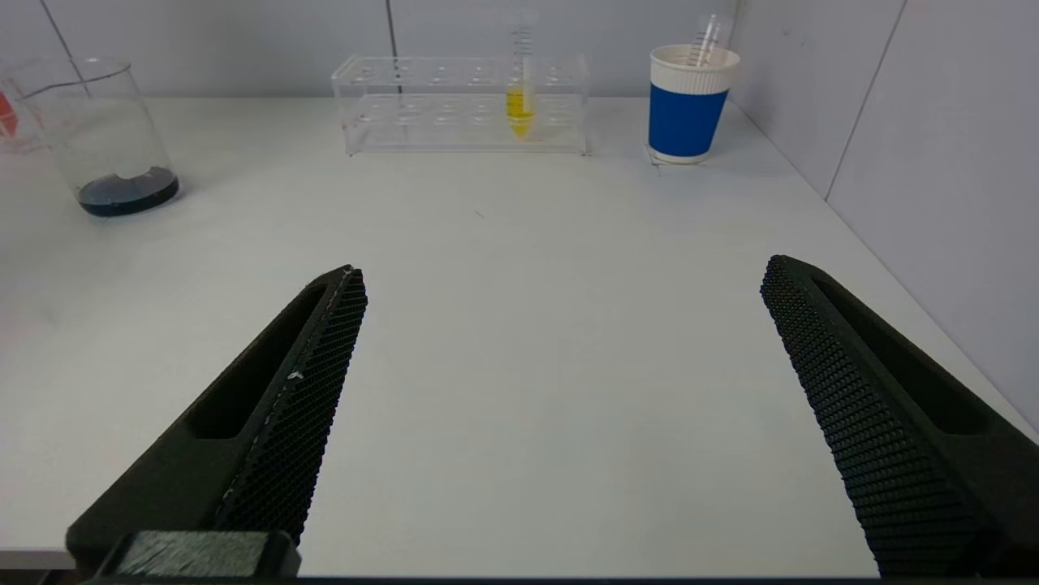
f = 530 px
the blue-banded paper cup at (691, 88) width (real) ... 62 mm
the blue-banded paper cup at (691, 88) distance from viewpoint ... 450 mm
the blue-banded paper cup at (691, 88) major axis length ... 88 mm
the almost emptied test tube at (517, 106) z-depth ... 500 mm
